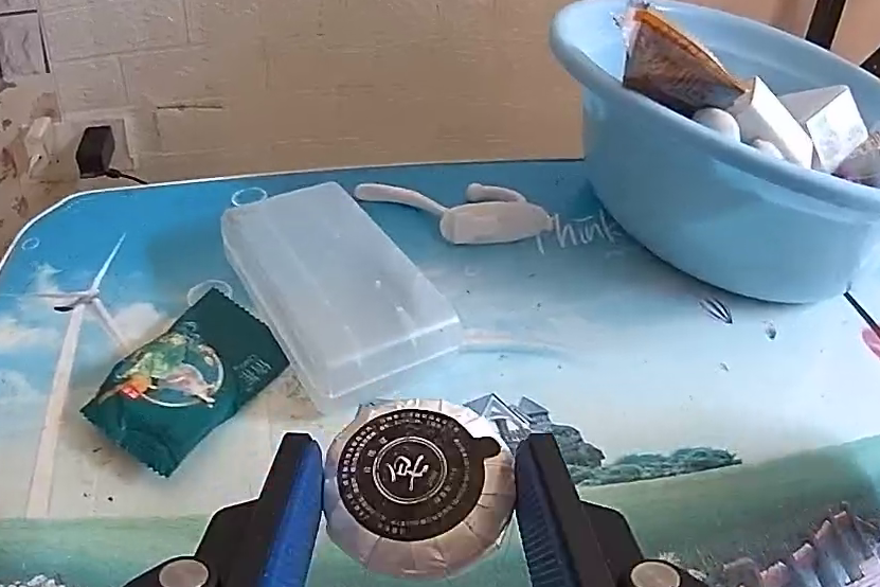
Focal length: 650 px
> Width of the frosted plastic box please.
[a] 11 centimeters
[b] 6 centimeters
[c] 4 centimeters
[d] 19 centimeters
[b] 6 centimeters
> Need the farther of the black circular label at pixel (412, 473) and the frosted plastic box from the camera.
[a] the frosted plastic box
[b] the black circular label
[a] the frosted plastic box
